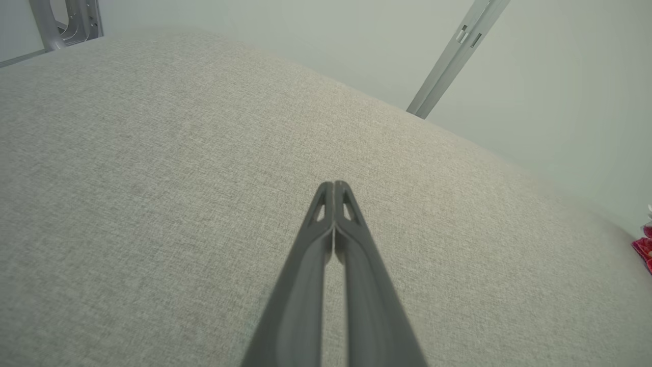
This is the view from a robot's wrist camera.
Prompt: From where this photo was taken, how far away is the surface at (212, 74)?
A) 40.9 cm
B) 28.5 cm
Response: B

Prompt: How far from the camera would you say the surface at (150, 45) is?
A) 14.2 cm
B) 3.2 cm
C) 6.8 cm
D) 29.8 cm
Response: D

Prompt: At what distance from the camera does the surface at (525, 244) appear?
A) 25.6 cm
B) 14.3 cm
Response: A

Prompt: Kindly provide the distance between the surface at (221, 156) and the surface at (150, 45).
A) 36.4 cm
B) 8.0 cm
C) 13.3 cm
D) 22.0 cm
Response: D

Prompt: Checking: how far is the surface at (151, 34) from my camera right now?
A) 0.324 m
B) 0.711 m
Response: A

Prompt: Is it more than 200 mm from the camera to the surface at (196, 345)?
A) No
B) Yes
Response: A

